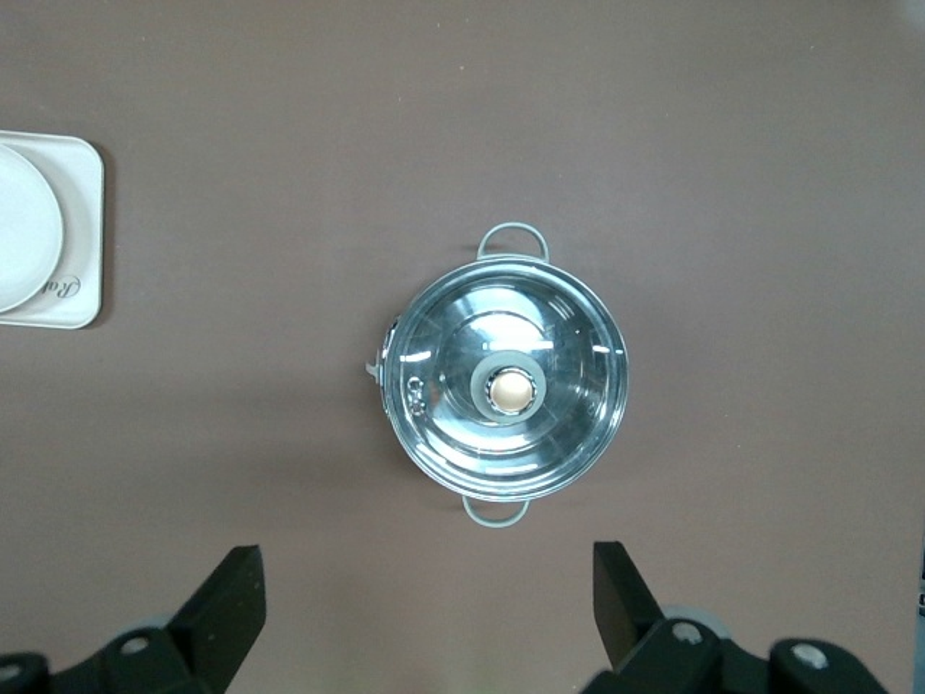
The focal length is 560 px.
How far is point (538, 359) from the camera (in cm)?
61.6
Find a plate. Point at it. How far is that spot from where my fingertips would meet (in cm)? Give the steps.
Where the fingertips would meet: at (429, 552), depth: about 16.4 cm
Plate: at (31, 213), depth: about 64.7 cm
Forward = object depth - fingertip depth = 64.7 - 16.4 = 48.3 cm
Right of the fingertips: about -49.7 cm
Down from the fingertips: about -21.9 cm
Distance = sqrt(forward^2 + right^2 + down^2) = sqrt(48.3^2 + (-49.7)^2 + (-21.9)^2) = 72.7 cm
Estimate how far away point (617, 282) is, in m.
0.672
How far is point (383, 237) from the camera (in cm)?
66.2
